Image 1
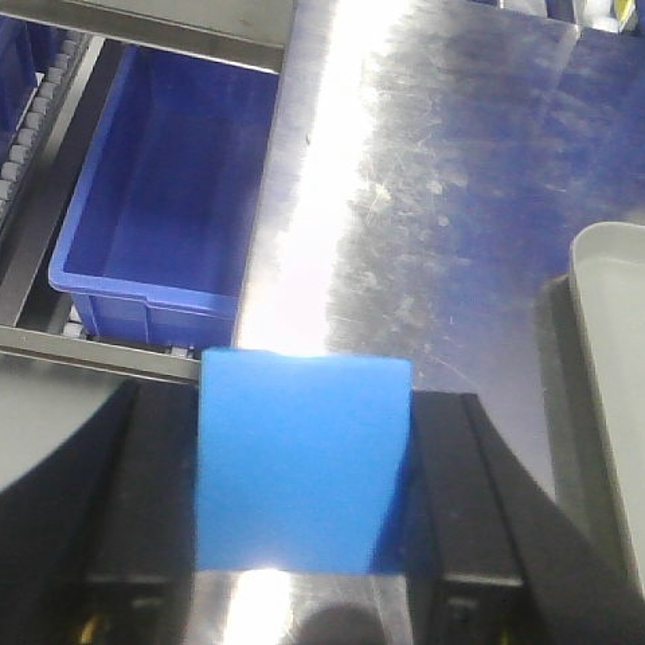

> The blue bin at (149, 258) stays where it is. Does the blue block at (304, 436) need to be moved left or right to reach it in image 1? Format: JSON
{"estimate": "left"}
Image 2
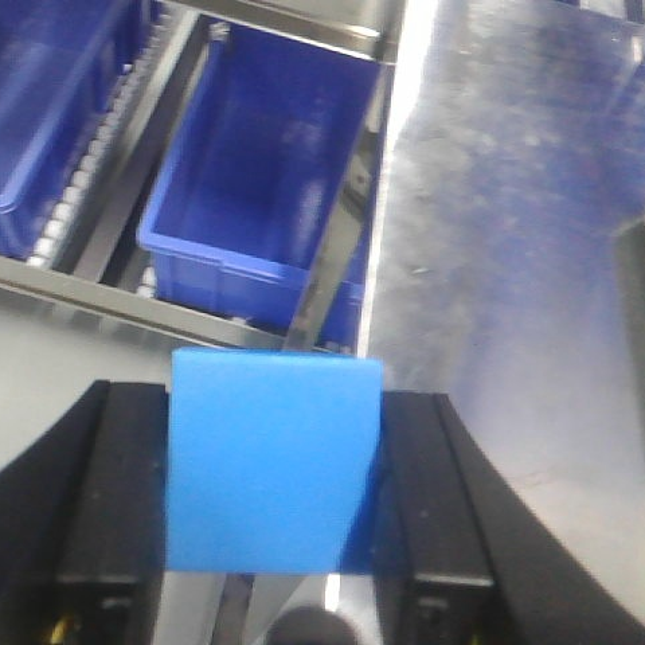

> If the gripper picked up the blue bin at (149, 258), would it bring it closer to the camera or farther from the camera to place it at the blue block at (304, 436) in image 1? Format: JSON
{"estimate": "closer"}
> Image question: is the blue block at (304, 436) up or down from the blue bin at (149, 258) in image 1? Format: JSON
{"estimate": "down"}
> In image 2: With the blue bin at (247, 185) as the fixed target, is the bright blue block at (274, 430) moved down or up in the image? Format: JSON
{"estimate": "up"}
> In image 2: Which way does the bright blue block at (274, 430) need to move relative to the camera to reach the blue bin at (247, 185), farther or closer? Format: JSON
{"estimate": "farther"}
